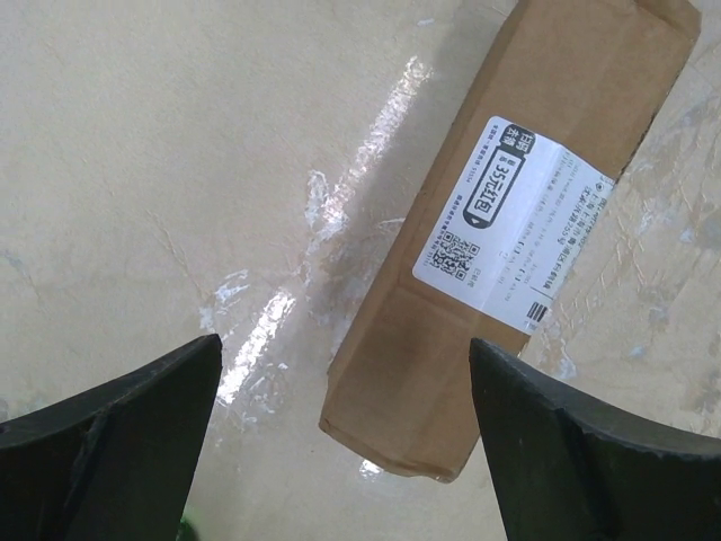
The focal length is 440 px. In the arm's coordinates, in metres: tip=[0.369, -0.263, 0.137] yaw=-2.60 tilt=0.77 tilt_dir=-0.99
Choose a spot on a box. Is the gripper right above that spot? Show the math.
Box: at (575, 81)
Where the gripper would land: (359, 300)
Error right in the image ≈ 0.091 m
Error up in the image ≈ 0.101 m
Image right, in the arm's axes = (cos(yaw), sin(yaw)) = (cos(-2.60), sin(-2.60)) = (-0.857, -0.516)
Image up, in the arm's axes = (-sin(yaw), cos(yaw)) = (0.516, -0.857)
Move = error right × image right + error up × image up = 0.091 × (-0.857, -0.516) + 0.101 × (0.516, -0.857) = (-0.026, -0.134) m
Goal = tip + move = (0.369, -0.263) + (-0.026, -0.134) = (0.343, -0.397) m
Distance to move = √((-0.026)² + (-0.134)²) = 0.136 m
Lined up (within 0.02 m)? 0.136 ≥ 0.02, so no
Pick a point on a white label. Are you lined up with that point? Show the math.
White label: at (526, 202)
Where the gripper would land: (359, 300)
Error right in the image ≈ 0.072 m
Error up in the image ≈ 0.052 m
Image right, in the arm's axes = (cos(yaw), sin(yaw)) = (cos(-2.60), sin(-2.60)) = (-0.857, -0.516)
Image up, in the arm's axes = (-sin(yaw), cos(yaw)) = (0.516, -0.857)
Move = error right × image right + error up × image up = 0.072 × (-0.857, -0.516) + 0.052 × (0.516, -0.857) = (-0.035, -0.082) m
Goal = tip + move = (0.369, -0.263) + (-0.035, -0.082) = (0.334, -0.345) m
Distance to move = √((-0.035)² + (-0.082)²) = 0.089 m
Lined up (within 0.02 m)? 0.089 ≥ 0.02, so no
